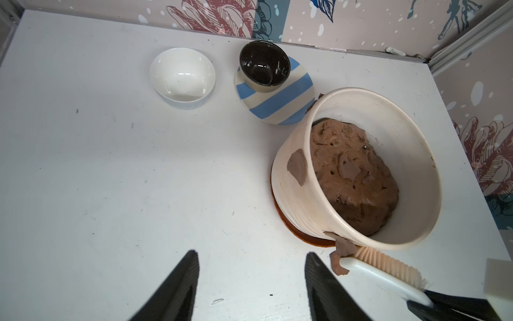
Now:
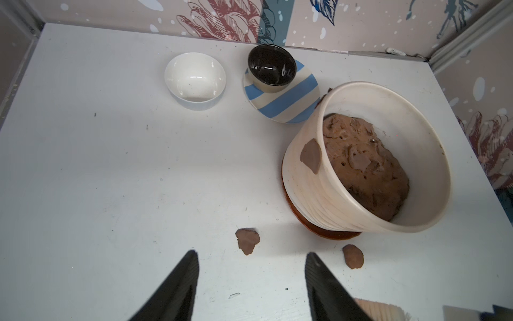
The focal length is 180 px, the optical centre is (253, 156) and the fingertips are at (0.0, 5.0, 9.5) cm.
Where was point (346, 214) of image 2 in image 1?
[330, 227]
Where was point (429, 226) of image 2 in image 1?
[416, 243]
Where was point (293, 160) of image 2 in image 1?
[281, 168]
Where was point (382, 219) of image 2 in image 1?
[364, 235]
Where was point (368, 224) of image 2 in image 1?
[350, 238]
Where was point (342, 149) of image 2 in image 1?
[332, 157]
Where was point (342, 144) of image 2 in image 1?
[332, 152]
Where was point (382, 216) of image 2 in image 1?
[367, 228]
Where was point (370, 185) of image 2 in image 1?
[358, 195]
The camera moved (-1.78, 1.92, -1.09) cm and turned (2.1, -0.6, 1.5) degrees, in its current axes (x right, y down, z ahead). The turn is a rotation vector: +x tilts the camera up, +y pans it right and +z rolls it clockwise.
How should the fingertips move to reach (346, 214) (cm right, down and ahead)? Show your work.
In image 1: (330, 227)
Lens distortion: small
Without the rotation = (330, 227) rotated by (-2.1, 0.6, -1.5) degrees = (335, 233)
Shift in y = 233 - 214 = 19 px
Pixels from centre = 233 - 156 = 77 px
Depth = (focal length * move down - pixels from centre * move ahead) / shift = (180 * 1.92 - 77 * (-1.09)) / 19 = (345.6 - (-83.93)) / 19 = 429.53 / 19 = 22.6 cm
Right of the camera ~ 11.7 cm
Down from the camera ~ 6.7 cm
From the fingertips = (right, down, depth) - fingertips = (11.7, 6.7, 22.6) - (0.0, 5.0, 9.5) = (11.7, 1.7, 13.1) cm
Would the fingertips close on that exact spot? no
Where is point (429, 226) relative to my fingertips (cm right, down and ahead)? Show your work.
In image 1: (416, 243)
Lens distortion: small
Without the rotation = (416, 243) rotated by (-2.1, 0.6, -1.5) degrees = (425, 248)
Shift in y = 248 - 226 = 22 px
Pixels from centre = 248 - 156 = 92 px
Depth = (focal length * move down - pixels from centre * move ahead) / shift = (180 * 1.92 - 92 * (-1.09)) / 22 = (345.6 - (-100.28)) / 22 = 445.88 / 22 = 20.3 cm
Right of the camera ~ 19.9 cm
Down from the camera ~ 7.4 cm
From the fingertips = (right, down, depth) - fingertips = (19.9, 7.4, 20.3) - (0.0, 5.0, 9.5) = (19.9, 2.4, 10.8) cm
Would the fingertips close on that exact spot? no
